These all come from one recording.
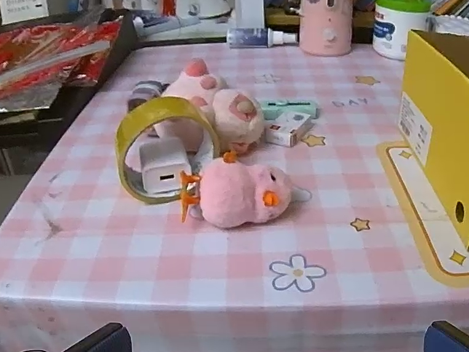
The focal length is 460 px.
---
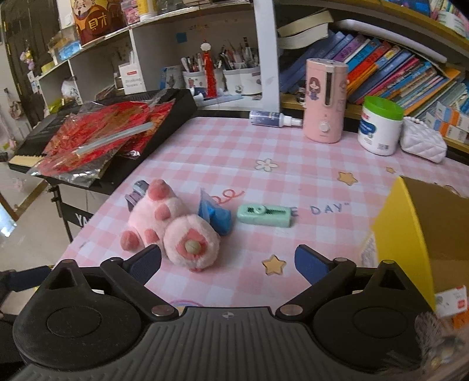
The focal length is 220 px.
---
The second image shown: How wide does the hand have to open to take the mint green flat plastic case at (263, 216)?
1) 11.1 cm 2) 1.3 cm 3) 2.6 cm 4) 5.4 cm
3
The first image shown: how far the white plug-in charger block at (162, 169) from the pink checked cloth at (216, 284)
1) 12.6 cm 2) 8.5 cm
1
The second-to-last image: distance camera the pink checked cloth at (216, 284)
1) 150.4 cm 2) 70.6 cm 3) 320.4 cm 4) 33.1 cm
4
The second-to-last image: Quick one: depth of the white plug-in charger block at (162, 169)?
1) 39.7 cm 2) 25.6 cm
1
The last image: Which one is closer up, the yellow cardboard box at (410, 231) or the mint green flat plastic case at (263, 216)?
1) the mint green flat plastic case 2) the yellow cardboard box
2
